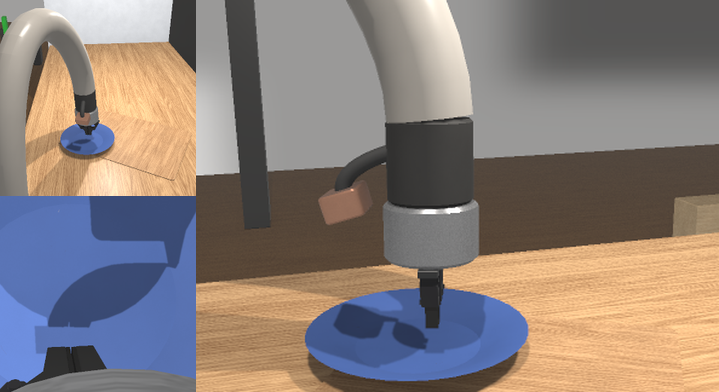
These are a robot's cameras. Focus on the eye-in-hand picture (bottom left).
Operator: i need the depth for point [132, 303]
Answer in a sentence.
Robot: I'd say 12.9 centimeters.
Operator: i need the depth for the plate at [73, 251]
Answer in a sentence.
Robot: I'd say 11.5 centimeters.
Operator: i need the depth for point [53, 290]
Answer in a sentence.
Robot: I'd say 12.0 centimeters.
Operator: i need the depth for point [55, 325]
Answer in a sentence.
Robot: I'd say 12.6 centimeters.
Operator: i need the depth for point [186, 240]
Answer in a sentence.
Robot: I'd say 11.8 centimeters.
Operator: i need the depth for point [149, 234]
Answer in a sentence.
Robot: I'd say 11.8 centimeters.
